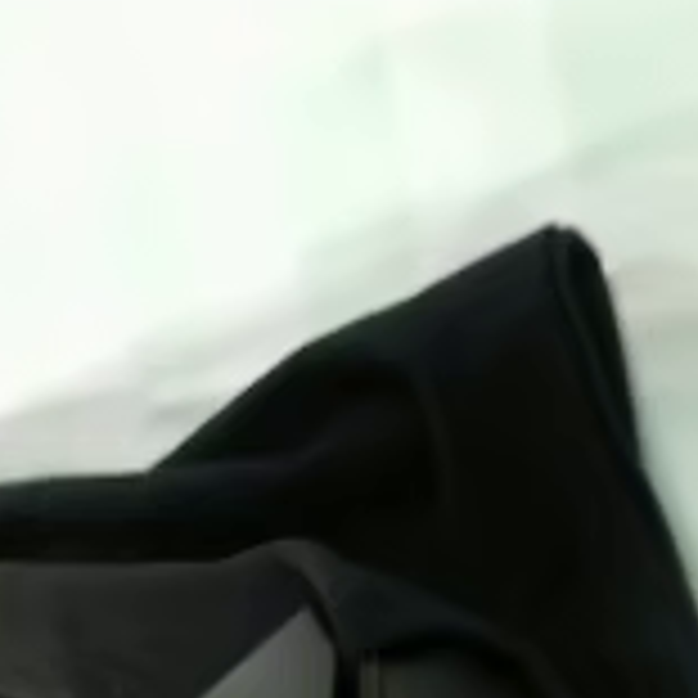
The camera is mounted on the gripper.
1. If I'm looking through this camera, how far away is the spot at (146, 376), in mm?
I'd estimate 312 millimeters.
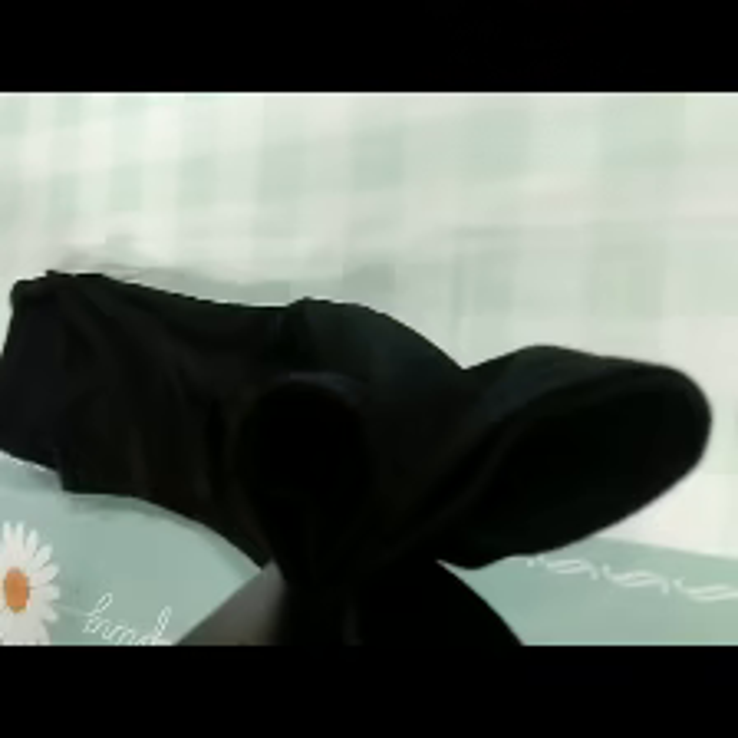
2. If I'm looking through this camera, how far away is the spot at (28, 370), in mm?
I'd estimate 630 millimeters.
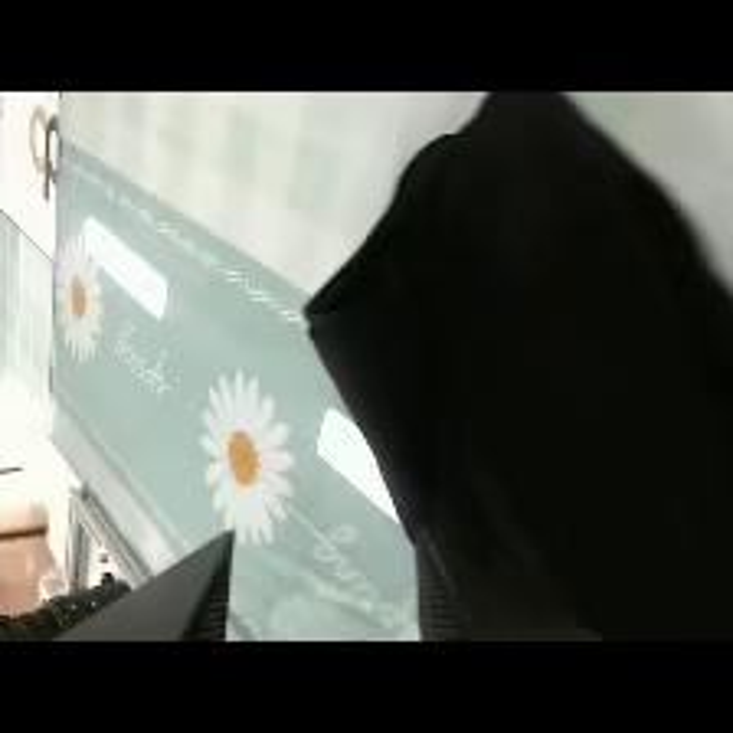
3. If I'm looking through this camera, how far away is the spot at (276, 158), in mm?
I'd estimate 454 millimeters.
